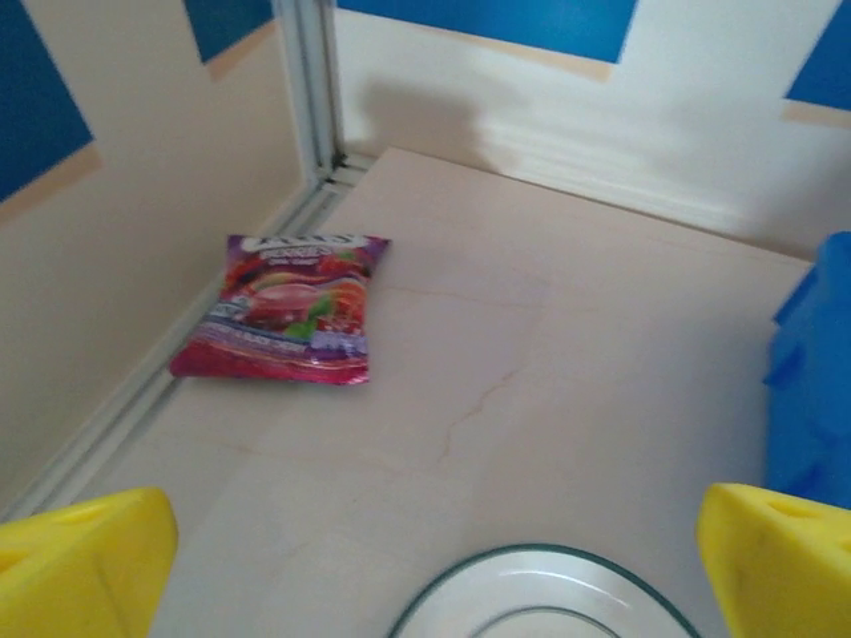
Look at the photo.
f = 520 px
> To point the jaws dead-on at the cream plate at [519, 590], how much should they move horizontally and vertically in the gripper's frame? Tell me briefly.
Shift 4.7 cm right and 17.7 cm down.
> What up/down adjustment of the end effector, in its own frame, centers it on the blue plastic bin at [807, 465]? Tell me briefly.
It's 11.0 cm down.
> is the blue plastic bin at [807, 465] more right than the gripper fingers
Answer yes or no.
yes
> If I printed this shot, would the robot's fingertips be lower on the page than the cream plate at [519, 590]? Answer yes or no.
No.
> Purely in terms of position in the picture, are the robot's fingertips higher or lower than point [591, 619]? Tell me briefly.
In the picture, the robot's fingertips appear higher than point [591, 619].
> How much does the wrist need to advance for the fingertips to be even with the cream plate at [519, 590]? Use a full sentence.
To be level with the cream plate, the gripper must still advance 11.6 cm.
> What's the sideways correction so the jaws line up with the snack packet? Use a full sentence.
Measured left/right from the fingertips, the snack packet sits 9.6 cm left.
